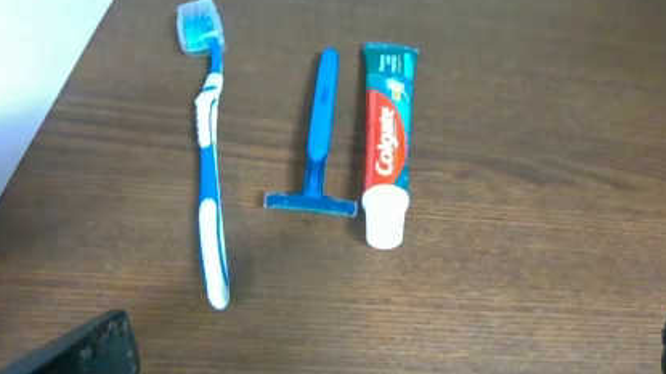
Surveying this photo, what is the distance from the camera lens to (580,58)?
348mm

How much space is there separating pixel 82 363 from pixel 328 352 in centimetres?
14.5

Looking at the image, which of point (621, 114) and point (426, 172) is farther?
point (621, 114)

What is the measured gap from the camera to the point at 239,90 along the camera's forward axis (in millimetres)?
300

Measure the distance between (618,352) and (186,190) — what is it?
0.702ft

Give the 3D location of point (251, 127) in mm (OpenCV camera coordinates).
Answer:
(-43, -32, 285)

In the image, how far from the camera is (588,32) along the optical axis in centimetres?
36.8

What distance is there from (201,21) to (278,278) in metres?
0.164

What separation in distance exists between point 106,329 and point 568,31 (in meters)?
0.375

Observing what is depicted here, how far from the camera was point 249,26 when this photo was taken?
33.2cm

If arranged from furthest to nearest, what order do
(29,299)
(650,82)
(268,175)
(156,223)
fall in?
(650,82) → (268,175) → (156,223) → (29,299)

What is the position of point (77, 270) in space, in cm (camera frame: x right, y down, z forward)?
(-10.6, 3.4, 23.2)

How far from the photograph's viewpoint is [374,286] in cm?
23.8

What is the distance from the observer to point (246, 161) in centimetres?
27.1

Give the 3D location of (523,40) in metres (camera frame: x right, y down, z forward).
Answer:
(0.137, -0.104, 0.354)

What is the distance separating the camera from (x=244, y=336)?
22.1 centimetres

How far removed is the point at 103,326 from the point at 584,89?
1.076 feet

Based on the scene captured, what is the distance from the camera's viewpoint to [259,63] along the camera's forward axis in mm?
313

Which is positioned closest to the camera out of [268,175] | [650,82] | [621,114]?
[268,175]

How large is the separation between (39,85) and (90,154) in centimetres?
4.1

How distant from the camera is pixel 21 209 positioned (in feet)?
0.806

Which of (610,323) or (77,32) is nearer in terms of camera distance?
(610,323)

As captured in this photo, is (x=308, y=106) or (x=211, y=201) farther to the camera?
(x=308, y=106)
